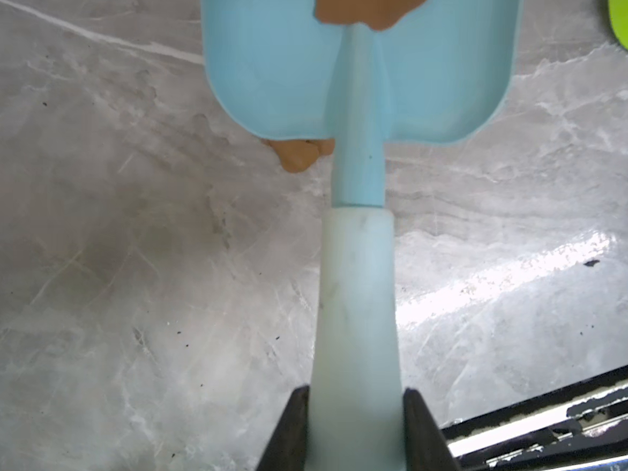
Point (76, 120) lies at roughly 23.1 cm from the camera.
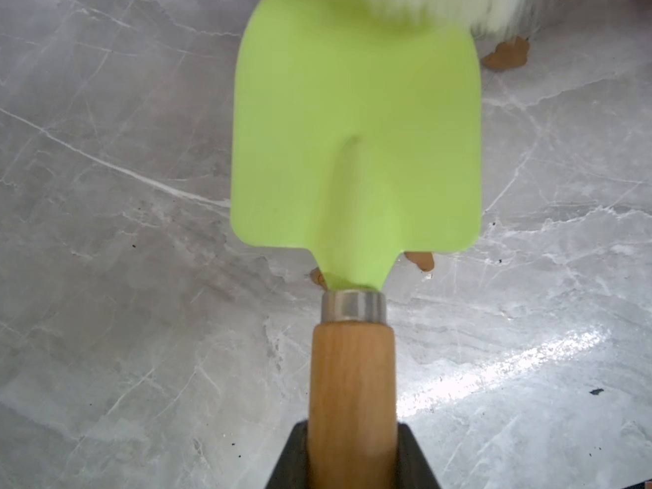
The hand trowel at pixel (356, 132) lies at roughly 9.8 cm from the camera.
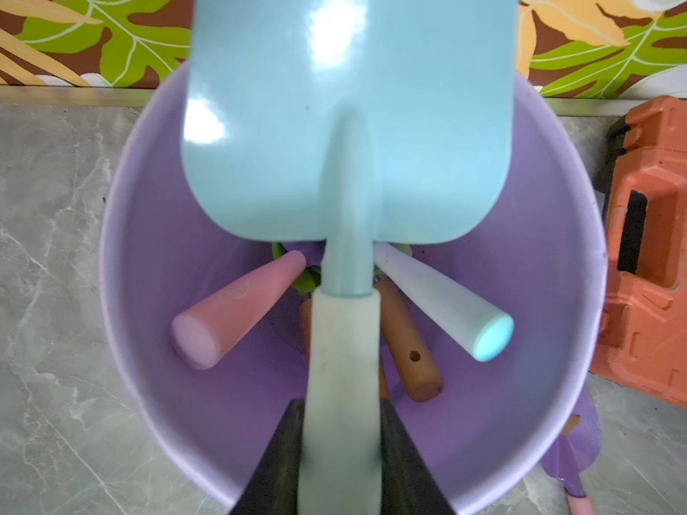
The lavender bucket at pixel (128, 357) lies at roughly 10.4 cm from the camera.
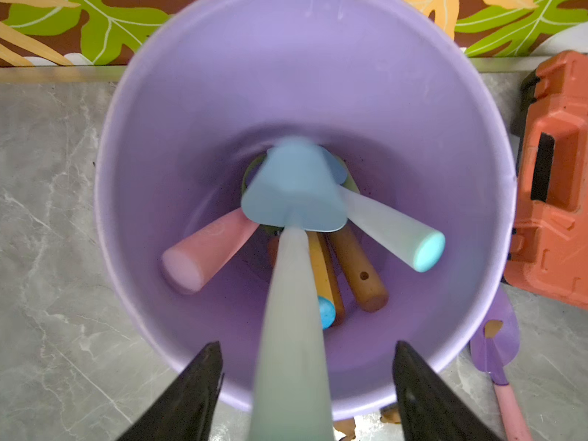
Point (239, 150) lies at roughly 20.4 cm from the camera.
